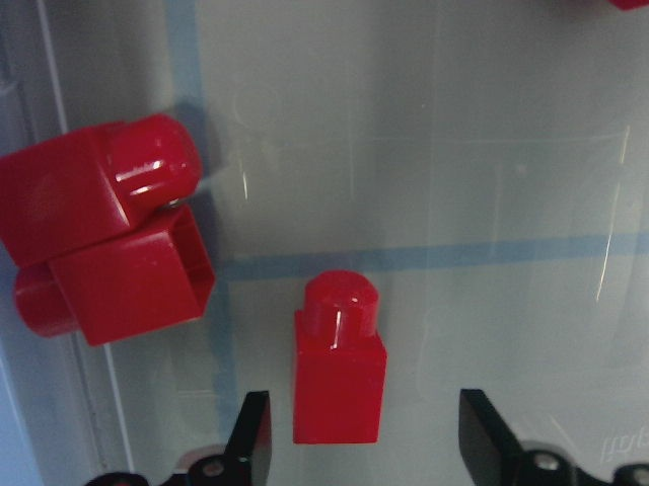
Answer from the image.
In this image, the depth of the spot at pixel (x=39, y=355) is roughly 17 cm.
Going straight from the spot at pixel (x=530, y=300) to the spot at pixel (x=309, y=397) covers 11 cm.
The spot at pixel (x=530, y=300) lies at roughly 20 cm from the camera.
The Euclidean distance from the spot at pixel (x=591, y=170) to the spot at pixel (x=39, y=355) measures 22 cm.
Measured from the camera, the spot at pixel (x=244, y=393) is 20 cm away.
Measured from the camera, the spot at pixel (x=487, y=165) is 18 cm away.
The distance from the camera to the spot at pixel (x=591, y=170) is 19 cm.
